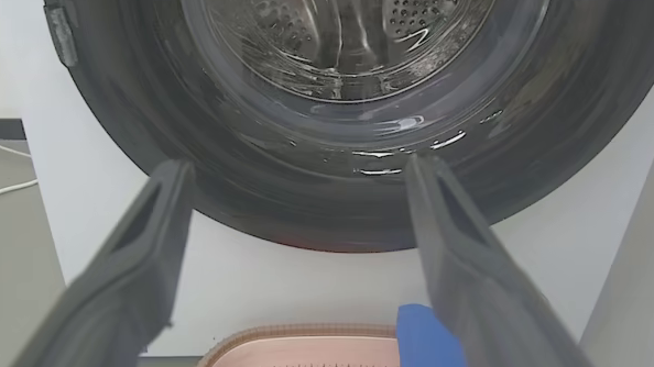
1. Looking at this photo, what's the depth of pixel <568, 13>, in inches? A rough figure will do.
Approximately 17in.
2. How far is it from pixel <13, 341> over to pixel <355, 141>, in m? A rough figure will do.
Approximately 0.54m.
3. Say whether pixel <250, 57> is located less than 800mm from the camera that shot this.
Yes.
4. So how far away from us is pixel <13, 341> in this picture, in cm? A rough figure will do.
Approximately 71cm.
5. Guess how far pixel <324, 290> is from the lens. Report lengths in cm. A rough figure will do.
Approximately 61cm.
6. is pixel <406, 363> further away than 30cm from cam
Yes.
